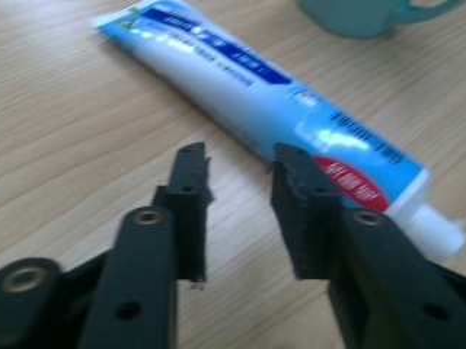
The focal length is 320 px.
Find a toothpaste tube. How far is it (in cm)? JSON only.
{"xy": [273, 112], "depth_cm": 13.5}
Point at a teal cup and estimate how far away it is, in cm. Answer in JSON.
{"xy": [356, 18], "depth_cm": 19.8}
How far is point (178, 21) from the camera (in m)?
0.174
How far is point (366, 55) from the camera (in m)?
0.204
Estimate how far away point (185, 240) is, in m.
0.083
